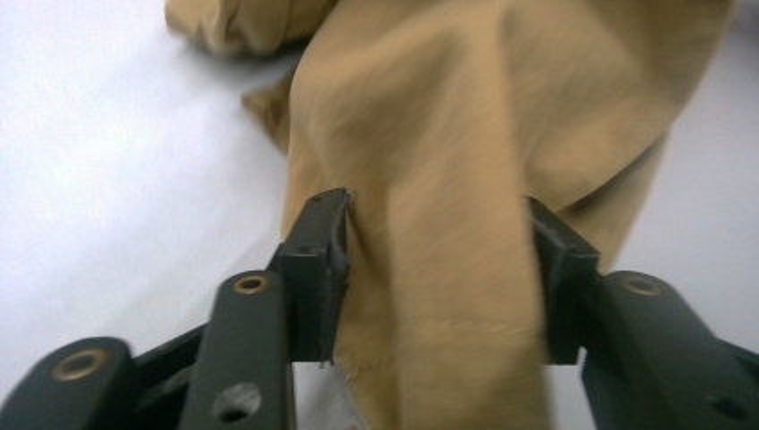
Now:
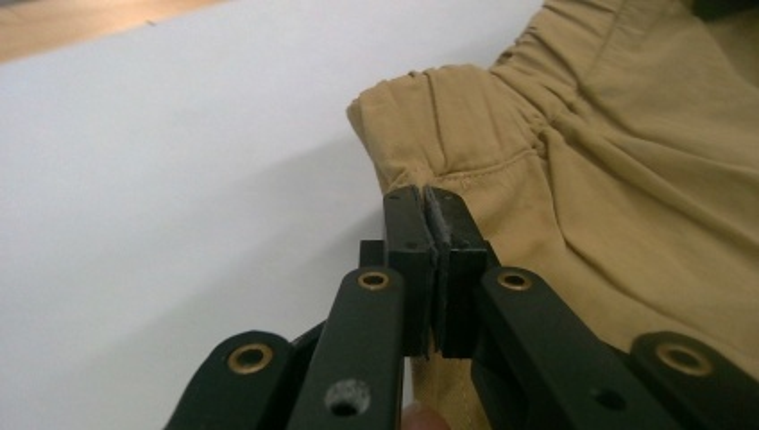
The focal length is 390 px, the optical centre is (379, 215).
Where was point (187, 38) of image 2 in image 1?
out of view
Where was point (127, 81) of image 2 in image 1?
out of view
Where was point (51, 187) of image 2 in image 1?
out of view
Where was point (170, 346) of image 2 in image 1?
out of view
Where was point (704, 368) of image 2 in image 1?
on the gripper
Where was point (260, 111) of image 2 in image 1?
out of view
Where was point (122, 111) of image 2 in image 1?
out of view
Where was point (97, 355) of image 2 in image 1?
out of view
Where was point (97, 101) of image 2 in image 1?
out of view
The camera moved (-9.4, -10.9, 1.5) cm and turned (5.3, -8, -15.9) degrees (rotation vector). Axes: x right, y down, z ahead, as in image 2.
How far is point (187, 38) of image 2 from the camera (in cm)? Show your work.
Match in image 1: out of view, so can't triangulate
Depth by eye ~ 24.2 cm
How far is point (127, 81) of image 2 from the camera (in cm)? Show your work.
Match in image 1: out of view, so can't triangulate
Depth by eye ~ 21.4 cm
